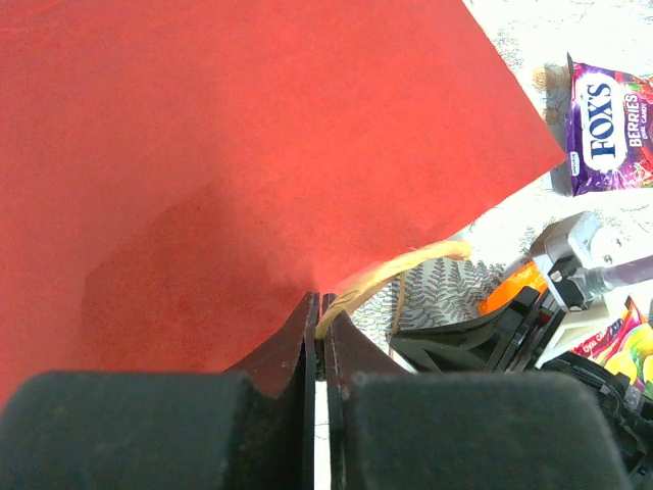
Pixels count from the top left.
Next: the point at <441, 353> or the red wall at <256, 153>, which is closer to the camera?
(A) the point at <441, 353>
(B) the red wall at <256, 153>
B
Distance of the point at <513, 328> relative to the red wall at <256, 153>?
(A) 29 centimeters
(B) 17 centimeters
B
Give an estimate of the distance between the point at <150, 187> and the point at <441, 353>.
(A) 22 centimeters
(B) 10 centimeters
A
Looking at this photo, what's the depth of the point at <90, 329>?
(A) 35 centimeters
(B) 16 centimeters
B
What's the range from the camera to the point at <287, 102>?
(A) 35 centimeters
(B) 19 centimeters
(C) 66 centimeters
B
